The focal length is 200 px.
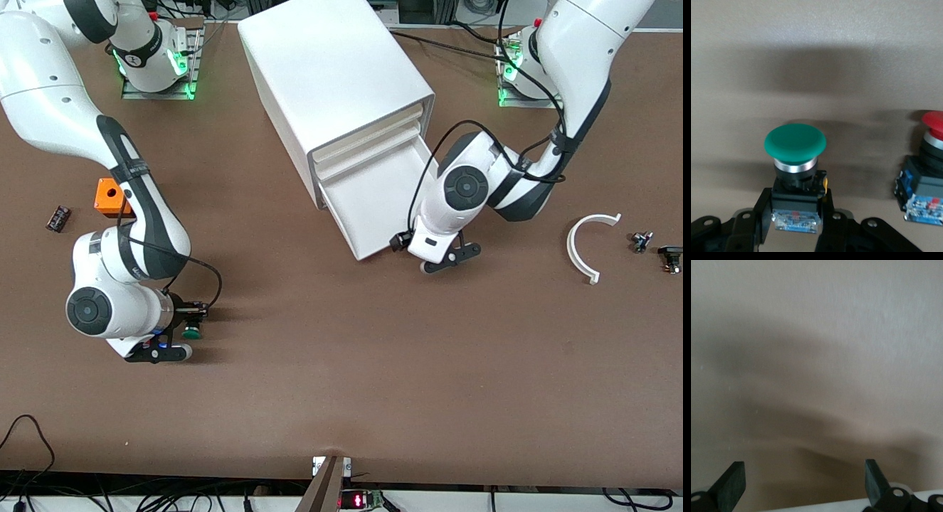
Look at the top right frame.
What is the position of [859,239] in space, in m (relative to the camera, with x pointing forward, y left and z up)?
(0.105, -0.022, -0.059)

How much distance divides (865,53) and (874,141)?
0.07 metres

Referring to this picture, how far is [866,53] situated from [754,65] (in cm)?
8.1

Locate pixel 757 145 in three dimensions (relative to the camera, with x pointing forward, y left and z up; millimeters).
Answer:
(170, 50, -16)

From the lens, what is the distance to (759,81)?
15.3 cm

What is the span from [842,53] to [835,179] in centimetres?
10.2

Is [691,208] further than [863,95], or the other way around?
[691,208]

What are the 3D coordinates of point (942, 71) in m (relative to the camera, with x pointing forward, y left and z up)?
(0.142, -0.087, 0.038)

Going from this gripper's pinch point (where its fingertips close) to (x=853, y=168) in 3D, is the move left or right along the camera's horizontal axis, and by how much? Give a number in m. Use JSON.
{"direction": "right", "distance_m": 0.046}

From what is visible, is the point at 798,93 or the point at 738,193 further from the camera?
the point at 738,193

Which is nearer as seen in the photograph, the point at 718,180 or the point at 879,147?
the point at 879,147

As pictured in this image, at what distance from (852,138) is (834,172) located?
0.04 metres

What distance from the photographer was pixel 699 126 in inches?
6.62

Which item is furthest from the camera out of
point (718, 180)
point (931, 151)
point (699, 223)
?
point (718, 180)

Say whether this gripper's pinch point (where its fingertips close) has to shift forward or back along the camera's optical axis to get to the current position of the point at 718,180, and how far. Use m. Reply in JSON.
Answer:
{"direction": "forward", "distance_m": 0.022}

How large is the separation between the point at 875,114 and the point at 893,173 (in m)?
0.06

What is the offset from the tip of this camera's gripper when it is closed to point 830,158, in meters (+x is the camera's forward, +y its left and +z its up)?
(0.006, -0.026, 0.034)

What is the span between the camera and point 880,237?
0.320 ft

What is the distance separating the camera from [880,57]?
0.465ft

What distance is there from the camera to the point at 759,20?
13.9cm

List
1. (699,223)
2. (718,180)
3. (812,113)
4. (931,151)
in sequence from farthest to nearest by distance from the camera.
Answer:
(718,180) → (812,113) → (931,151) → (699,223)

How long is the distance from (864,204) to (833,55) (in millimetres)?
129

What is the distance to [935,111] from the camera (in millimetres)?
145

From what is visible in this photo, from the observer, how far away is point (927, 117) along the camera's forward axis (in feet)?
0.45

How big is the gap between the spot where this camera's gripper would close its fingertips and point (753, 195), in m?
0.05

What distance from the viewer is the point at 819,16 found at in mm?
136

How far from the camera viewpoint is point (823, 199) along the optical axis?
0.14 meters
